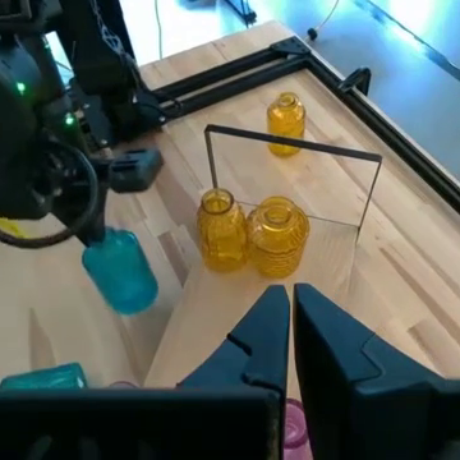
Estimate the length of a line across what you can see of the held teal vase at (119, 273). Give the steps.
Actual span ≈ 6.2 cm
Edge pixels: (98, 287), (146, 256)
Span in pixels = √((146 - 98)² + (287 - 256)²) = 57 px
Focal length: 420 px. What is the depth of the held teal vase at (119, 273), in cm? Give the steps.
Distance = focal length × actual span / span in pixels = 420 × 6.2 / 57 = 45.7 cm
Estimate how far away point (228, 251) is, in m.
0.491
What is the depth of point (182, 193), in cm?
66.2
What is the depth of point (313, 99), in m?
0.773
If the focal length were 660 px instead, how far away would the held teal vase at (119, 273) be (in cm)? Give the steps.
Distance = focal length × actual span / span in pixels = 660 × 6.2 / 57 = 71.8 cm
